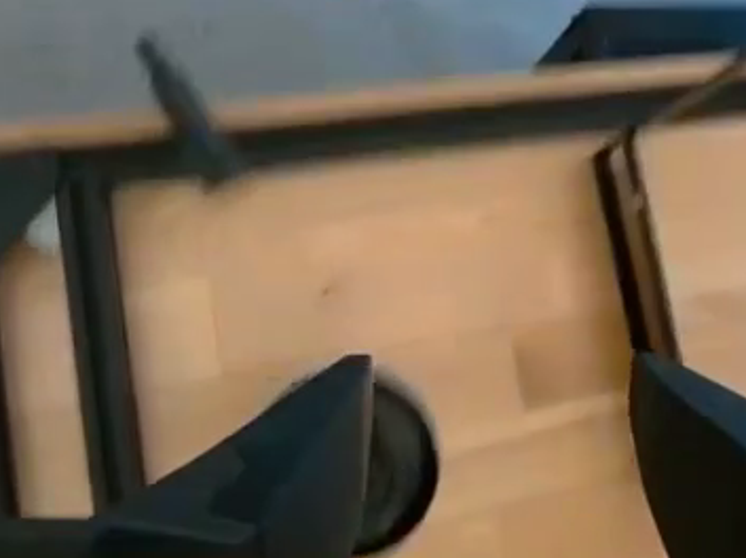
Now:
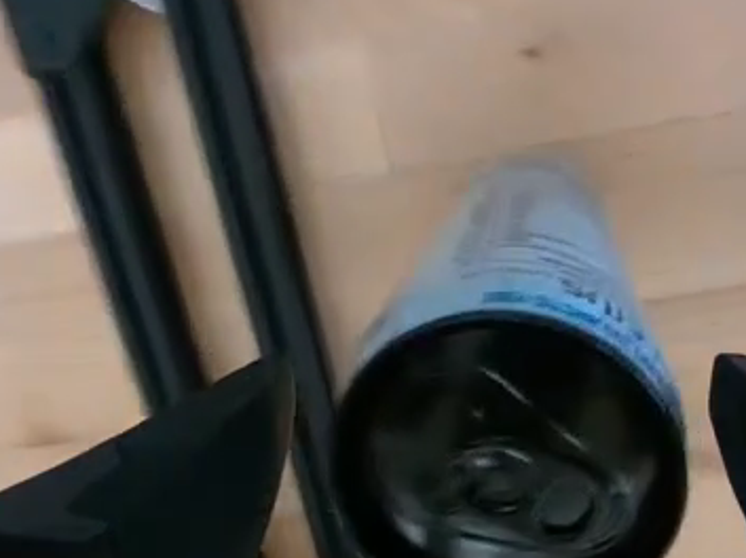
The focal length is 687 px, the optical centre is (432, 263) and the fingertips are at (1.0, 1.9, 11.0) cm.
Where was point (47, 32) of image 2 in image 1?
out of view
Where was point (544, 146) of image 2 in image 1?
[334, 355]
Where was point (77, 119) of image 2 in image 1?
out of view
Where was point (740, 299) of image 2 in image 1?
[471, 458]
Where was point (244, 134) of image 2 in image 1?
[112, 339]
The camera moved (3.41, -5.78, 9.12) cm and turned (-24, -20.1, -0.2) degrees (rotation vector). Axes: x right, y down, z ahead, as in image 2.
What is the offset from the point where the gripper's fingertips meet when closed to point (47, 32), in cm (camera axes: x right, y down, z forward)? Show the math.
Same point in image 1: out of view, so can't triangulate
Depth by eye ≈ 23.3 cm
Right of the camera ≈ -13.2 cm
Down from the camera ≈ -7.9 cm
From the fingertips = (right, down, depth) - fingertips = (-13.2, -7.9, 23.3) - (1.0, 1.9, 11.0) = (-14.2, -9.8, 12.3) cm
Would the fingertips close on that exact spot? no
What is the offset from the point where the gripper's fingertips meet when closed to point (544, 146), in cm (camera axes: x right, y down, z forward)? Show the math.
Same point in image 1: (334, 355)
Lens distortion: small
Corrected for the turn = (334, 355) rotated by (24, 20.1, 0.2) degrees = (583, 57)
Disparity in y = 57 - 146 = -89 px
Pixels from centre = 57 - 263 = -206 px
Depth = (focal length · move down - pixels from centre · move ahead) / disparity = (687 · (-5.78) - (-206) · 9.12) / (-89) = (-3970.86 - (-1878.72)) / (-89) = -2092.14 / (-89) = 23.5 cm
Right of the camera = (x - centre x) · depth / focal length = (544 - 432) · 23.5 / 687 = 3.8 cm
Down from the camera = (y - centre y) · depth / focal length = (146 - 263) · 23.5 / 687 = -4.0 cm
From the fingertips = (right, down, depth) - fingertips = (3.8, -4.0, 23.5) - (1.0, 1.9, 11.0) = (2.8, -5.9, 12.5) cm
Would the fingertips close on that exact spot? no
